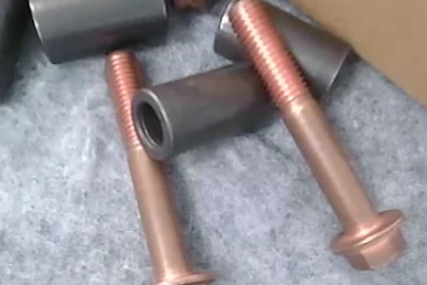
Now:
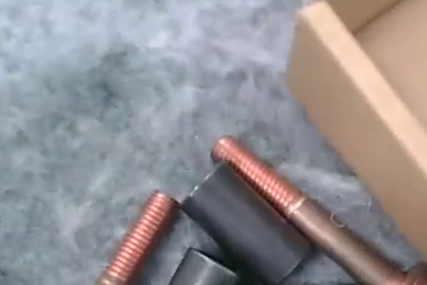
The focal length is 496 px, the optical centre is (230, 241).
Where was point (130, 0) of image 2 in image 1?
out of view
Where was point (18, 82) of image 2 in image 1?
out of view
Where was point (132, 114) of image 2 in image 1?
out of view
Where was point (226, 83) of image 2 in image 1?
out of view
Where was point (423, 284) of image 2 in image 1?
out of view
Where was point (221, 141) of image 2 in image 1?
out of view
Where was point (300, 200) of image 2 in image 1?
out of view
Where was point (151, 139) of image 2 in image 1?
out of view
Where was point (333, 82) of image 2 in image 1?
out of view
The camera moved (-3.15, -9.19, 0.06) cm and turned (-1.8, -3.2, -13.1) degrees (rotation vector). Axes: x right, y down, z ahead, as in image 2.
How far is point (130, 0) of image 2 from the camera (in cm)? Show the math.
Match in image 1: out of view, so can't triangulate
Estimated depth ≈ 15.2 cm
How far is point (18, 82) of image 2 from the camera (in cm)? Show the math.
Match in image 1: out of view, so can't triangulate
Estimated depth ≈ 14.9 cm
